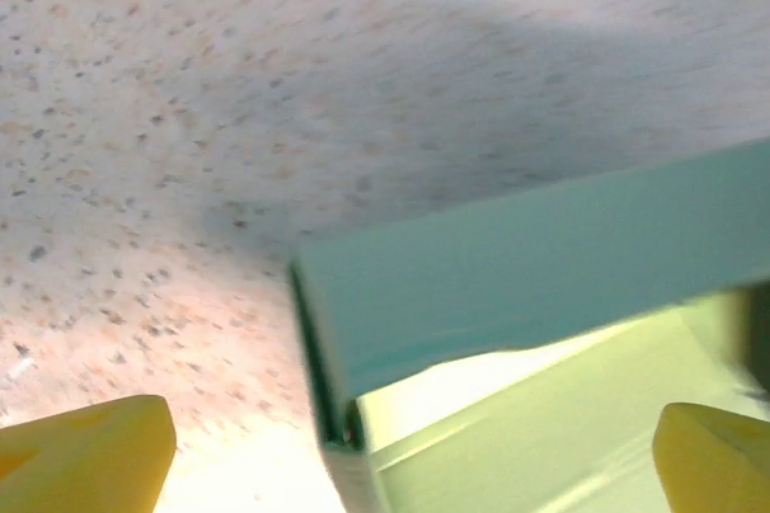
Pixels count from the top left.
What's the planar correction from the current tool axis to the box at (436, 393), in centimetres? Right: 0.8 centimetres; down: 5.0 centimetres.
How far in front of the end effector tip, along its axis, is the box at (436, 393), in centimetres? ~6.1 centimetres.
